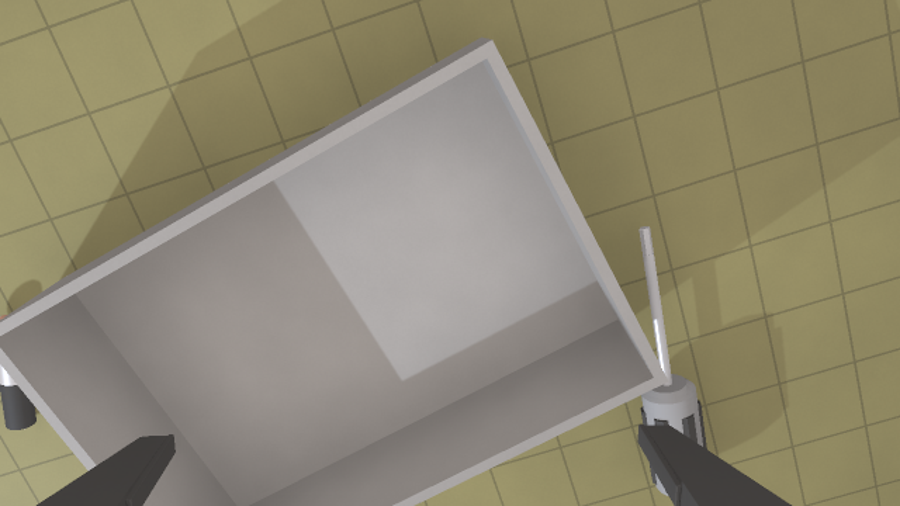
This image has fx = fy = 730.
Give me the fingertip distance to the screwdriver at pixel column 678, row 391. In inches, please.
5.9 inches

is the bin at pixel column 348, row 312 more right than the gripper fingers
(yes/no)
no

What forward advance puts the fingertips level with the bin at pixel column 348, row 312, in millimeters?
121 millimeters

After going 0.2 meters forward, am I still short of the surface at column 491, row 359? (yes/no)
no

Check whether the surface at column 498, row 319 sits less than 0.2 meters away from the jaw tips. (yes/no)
yes

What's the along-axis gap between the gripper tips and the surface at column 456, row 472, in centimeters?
7.4 centimeters

